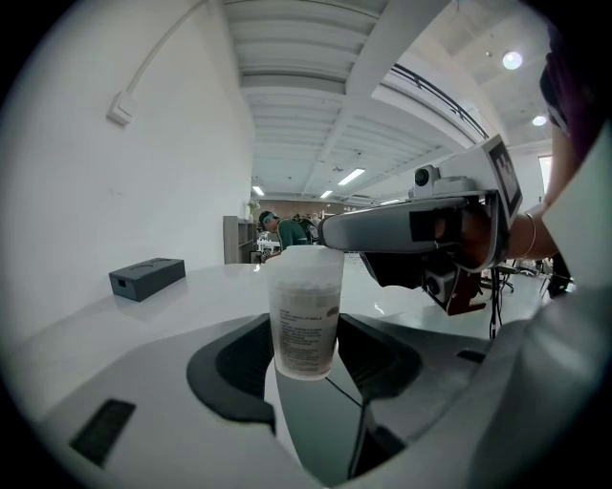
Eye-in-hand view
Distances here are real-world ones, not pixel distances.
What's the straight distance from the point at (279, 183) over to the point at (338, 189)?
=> ~1.71m
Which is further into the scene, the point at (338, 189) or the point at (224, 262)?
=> The point at (338, 189)
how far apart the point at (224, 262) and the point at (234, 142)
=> ~1.19m
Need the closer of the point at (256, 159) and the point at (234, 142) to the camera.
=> The point at (234, 142)
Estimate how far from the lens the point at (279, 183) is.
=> ~4.00m
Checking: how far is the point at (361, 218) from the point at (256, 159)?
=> ~3.69m
